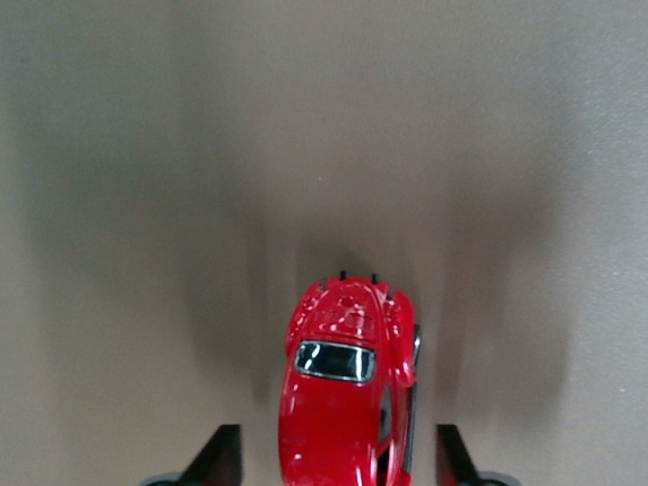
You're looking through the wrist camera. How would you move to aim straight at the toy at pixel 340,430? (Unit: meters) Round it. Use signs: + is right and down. +0.00, -0.02
